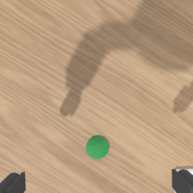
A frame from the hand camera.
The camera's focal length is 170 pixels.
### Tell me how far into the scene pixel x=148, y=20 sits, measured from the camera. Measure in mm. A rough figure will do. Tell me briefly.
Pixel x=148, y=20 sits 184mm from the camera.

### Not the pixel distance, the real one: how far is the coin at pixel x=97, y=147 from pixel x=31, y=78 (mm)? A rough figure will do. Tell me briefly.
The estimated distance from pixel x=31, y=78 to the coin at pixel x=97, y=147 is 101mm.

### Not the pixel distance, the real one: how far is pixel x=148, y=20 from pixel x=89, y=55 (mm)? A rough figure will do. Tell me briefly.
The actual distance between pixel x=148, y=20 and pixel x=89, y=55 is close to 71mm.

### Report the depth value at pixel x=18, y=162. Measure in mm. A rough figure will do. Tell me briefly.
In this image, the depth of pixel x=18, y=162 is roughly 185mm.

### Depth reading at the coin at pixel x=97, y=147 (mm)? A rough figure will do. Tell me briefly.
The coin at pixel x=97, y=147 is at a depth of 184mm.

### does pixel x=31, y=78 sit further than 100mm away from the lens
yes

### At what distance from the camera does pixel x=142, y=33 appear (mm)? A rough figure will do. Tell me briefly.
The depth of pixel x=142, y=33 is 184mm.

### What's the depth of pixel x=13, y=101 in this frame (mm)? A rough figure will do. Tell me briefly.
Looking through the camera, pixel x=13, y=101 is about 183mm away.

